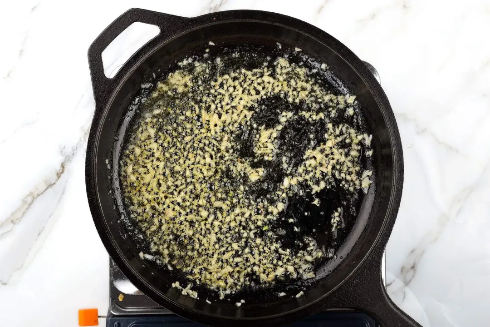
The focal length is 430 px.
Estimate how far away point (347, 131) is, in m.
0.433
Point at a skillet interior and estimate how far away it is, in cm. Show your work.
Location: (360, 225)
Edges: (98, 134), (387, 203)
Apparent size = sqrt((387 - 98)**2 + (203 - 134)**2) = 297 px
Physical size ~ 29.0 cm
Depth = focal length * physical size / apparent size = 430 * 29.0 / 297 = 42.0 cm
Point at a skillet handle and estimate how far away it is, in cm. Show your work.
Location: (116, 29)
Edges: (91, 80), (166, 13)
Apparent size = sqrt((166 - 91)**2 + (80 - 13)**2) = 101 px
Physical size ~ 8.7 cm
Depth = focal length * physical size / apparent size = 430 * 8.7 / 101 = 37.0 cm
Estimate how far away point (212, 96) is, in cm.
42.7
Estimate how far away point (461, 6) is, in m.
0.451
